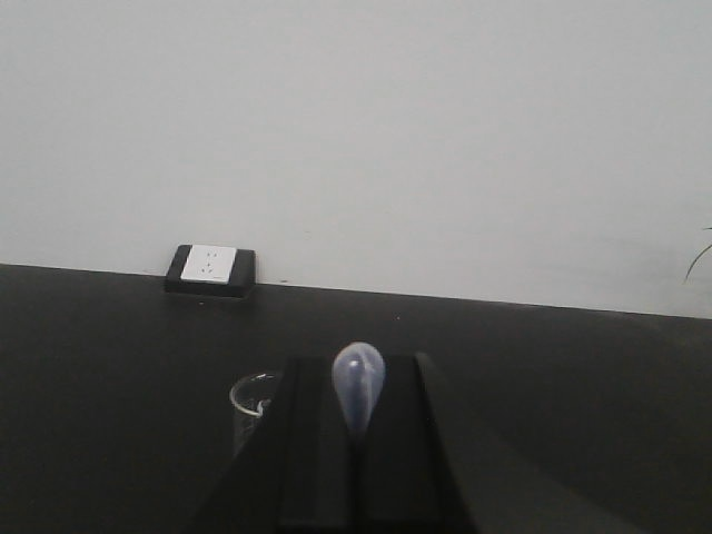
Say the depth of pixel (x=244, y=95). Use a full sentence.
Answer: Pixel (x=244, y=95) lies at roughly 96.9 cm from the camera.
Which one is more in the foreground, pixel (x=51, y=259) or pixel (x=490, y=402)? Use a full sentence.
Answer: Looking at pixel (x=51, y=259) and pixel (x=490, y=402), the camera sits closer to pixel (x=490, y=402).
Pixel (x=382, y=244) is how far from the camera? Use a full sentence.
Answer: Pixel (x=382, y=244) is at a depth of 103.2 cm.
